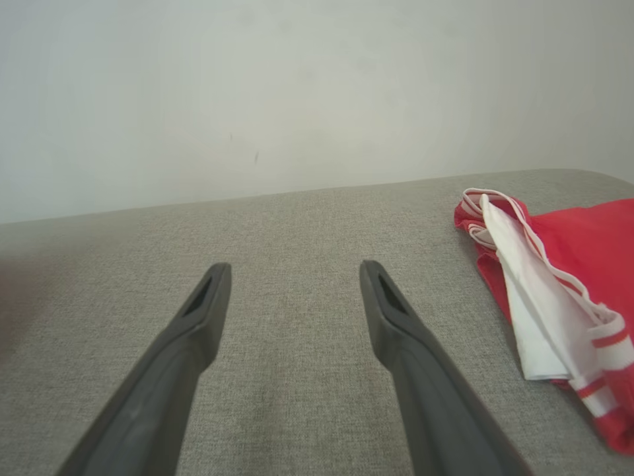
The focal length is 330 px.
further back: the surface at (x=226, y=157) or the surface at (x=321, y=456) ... The surface at (x=226, y=157)
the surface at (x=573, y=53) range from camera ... 438 millimetres
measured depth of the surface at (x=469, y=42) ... 434 millimetres
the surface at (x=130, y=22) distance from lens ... 423 millimetres
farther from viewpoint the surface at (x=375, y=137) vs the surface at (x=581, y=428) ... The surface at (x=375, y=137)
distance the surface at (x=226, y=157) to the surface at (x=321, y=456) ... 465 millimetres
